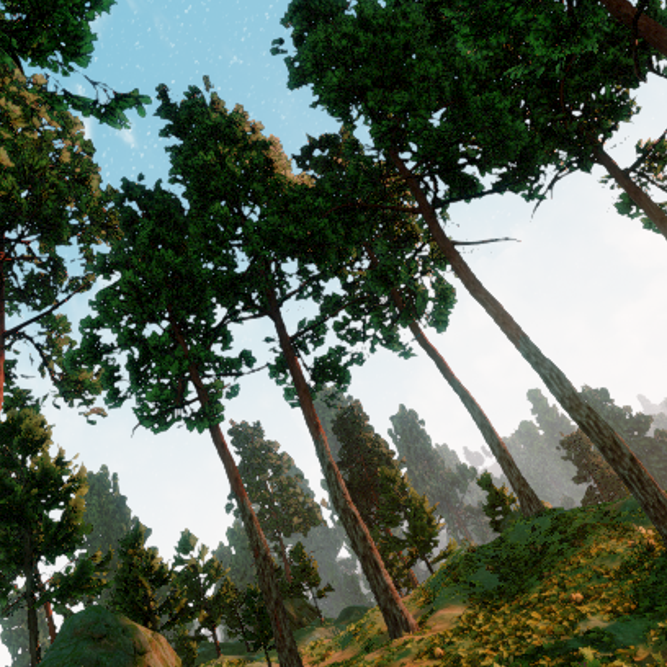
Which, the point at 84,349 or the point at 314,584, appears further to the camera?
the point at 314,584

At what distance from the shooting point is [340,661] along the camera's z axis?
2154 cm

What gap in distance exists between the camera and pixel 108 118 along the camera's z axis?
29.7ft

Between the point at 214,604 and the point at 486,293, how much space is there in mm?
38555

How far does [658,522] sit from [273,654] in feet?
109

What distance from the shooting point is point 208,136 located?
26227 mm

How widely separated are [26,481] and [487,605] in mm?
21636

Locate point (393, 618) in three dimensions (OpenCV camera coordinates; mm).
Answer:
(1895, 9810, 19404)

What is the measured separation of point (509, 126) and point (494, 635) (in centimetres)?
1720

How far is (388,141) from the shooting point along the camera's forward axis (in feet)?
74.3

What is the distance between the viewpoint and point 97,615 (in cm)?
2225

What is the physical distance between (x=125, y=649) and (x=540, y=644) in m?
16.4

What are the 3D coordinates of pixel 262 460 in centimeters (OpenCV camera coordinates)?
(-1095, 1827, 7773)

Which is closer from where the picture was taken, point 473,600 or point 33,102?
point 473,600

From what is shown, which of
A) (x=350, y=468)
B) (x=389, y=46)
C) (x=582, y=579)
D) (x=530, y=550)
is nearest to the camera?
(x=582, y=579)

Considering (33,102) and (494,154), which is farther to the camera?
(33,102)

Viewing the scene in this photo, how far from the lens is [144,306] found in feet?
68.0

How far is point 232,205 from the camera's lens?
2578 centimetres

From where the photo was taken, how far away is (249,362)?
2472 centimetres

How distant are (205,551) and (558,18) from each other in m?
47.8

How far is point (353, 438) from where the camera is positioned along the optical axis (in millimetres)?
68298

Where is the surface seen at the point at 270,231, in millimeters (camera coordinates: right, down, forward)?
(-3135, -4973, 24566)

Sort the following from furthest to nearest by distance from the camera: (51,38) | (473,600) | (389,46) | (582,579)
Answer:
(389,46) → (473,600) → (582,579) → (51,38)
